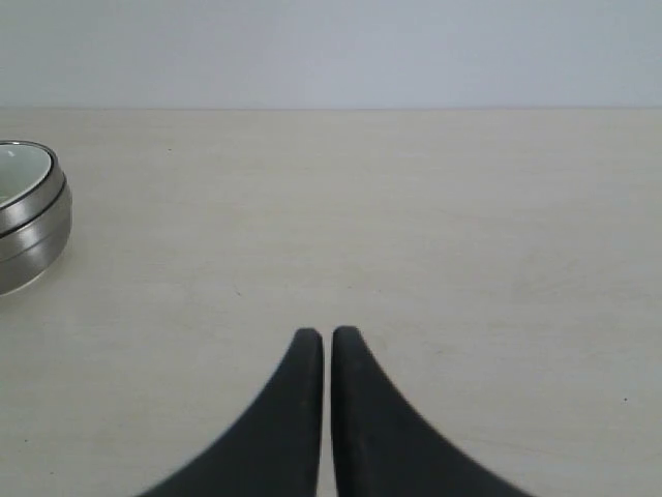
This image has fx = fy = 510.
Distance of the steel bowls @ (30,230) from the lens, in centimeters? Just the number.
36.4
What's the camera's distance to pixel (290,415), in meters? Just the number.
0.079
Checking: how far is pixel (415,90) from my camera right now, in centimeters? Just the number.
64.3
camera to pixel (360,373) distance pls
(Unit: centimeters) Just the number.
9.3
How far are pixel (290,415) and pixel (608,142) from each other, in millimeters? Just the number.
596
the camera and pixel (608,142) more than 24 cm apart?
yes
